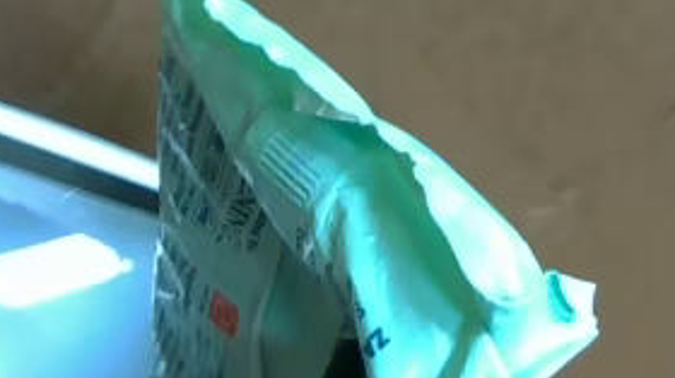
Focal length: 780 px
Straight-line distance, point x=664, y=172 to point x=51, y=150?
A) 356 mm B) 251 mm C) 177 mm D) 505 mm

C

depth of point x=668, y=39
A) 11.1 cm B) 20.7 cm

B

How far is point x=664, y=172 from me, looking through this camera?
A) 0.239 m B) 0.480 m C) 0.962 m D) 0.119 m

A

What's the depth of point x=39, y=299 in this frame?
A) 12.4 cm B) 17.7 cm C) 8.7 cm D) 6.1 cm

B

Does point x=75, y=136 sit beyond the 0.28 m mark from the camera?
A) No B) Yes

A

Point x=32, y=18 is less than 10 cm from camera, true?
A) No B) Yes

A

